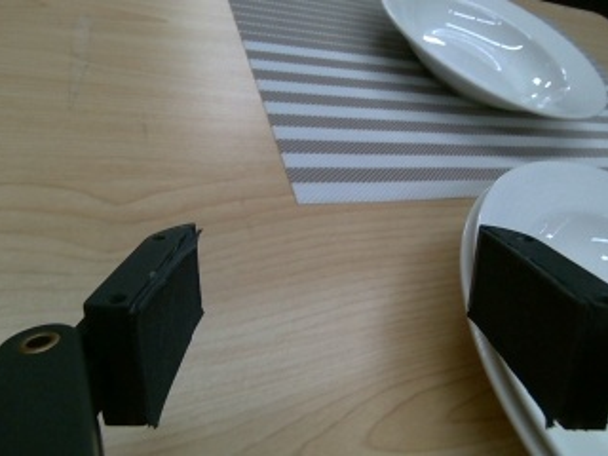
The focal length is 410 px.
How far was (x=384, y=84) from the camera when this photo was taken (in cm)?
31.3

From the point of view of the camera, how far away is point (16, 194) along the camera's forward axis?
6.71 inches

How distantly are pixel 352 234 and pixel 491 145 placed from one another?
163 mm

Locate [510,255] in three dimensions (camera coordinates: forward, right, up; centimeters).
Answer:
(8.8, 4.4, -0.6)

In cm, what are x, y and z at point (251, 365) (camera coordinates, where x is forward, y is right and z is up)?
(15.9, -2.0, -5.3)

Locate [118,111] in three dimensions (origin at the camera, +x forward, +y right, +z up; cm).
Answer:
(21.5, -9.7, 6.1)

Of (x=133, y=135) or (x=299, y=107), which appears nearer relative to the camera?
(x=133, y=135)

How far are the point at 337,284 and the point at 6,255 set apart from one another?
13.5cm

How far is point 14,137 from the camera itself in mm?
186

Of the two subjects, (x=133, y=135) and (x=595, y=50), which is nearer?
(x=133, y=135)

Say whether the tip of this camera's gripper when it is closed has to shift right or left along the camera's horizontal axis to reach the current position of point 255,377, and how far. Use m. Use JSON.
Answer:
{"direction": "left", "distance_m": 0.027}

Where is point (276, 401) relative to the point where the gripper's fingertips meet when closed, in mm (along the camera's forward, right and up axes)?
(40, -19, -57)

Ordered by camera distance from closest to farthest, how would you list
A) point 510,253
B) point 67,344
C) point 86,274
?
point 67,344 → point 510,253 → point 86,274

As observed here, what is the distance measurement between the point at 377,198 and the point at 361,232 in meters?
0.03

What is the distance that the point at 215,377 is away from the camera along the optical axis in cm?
15.2

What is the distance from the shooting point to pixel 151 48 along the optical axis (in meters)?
0.25

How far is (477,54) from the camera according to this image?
0.39 meters

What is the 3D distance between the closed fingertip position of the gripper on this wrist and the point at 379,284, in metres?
0.09

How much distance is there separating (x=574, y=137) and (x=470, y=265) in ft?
0.90

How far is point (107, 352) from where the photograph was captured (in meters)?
0.07

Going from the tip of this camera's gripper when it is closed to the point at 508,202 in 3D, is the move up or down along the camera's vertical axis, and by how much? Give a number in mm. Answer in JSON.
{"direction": "up", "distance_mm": 19}

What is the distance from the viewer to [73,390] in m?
0.05

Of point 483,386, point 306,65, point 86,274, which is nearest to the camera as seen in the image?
point 86,274

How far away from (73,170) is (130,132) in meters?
0.04

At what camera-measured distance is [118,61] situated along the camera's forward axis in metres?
0.24

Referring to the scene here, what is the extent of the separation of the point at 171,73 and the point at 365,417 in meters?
0.21

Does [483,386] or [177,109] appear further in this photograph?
[177,109]
